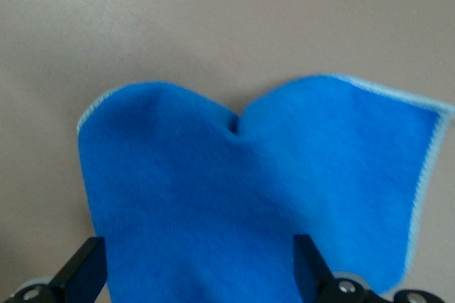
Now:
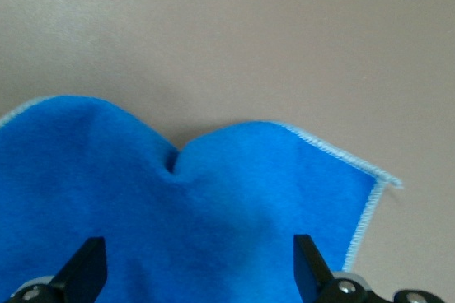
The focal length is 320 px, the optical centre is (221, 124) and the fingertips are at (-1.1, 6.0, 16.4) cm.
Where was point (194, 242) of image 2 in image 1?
[266, 195]
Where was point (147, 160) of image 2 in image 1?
[213, 128]
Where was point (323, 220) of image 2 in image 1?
[387, 161]
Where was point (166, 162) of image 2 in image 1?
[230, 126]
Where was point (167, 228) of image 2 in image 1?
[240, 185]
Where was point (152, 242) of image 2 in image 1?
[228, 200]
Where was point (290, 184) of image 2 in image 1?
[349, 131]
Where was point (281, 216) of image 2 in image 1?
[344, 162]
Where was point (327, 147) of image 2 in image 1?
[382, 90]
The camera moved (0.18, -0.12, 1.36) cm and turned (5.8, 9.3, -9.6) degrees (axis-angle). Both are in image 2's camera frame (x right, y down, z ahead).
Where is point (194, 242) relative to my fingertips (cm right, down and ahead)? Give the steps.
Same point in image 1: (266, 195)
Lens distortion: small, but there's too little parallax to triangulate reliably
Depth: about 16.1 cm
Right of the camera = (x - centre x) * depth / focal length = (194 - 221) * 16.1 / 320 = -1.4 cm
Down from the camera = (y - centre y) * depth / focal length = (242 - 124) * 16.1 / 320 = 5.9 cm
From the fingertips = (right, down, depth) - fingertips = (-1.4, 5.9, 16.1) - (-1.1, 6.0, 16.4) = (-0.3, -0.1, -0.3) cm
Would the fingertips close on that exact spot? yes
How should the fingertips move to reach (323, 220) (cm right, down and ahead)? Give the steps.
Same point in image 1: (387, 161)
Lens distortion: small
With the camera's turn undone = (387, 161) rotated by (-5.8, -9.3, 9.6) degrees = (318, 213)
Shift in y = 213 - 220 = -7 px, too small to triangulate
Depth: about 19.7 cm
Right of the camera = (x - centre x) * depth / focal length = (323 - 221) * 19.7 / 320 = 6.3 cm
Down from the camera = (y - centre y) * depth / focal length = (220 - 124) * 19.7 / 320 = 5.9 cm
From the fingertips = (right, down, depth) - fingertips = (6.3, 5.9, 19.7) - (-1.1, 6.0, 16.4) = (7.4, -0.1, 3.3) cm
Would the fingertips close on that exact spot? no
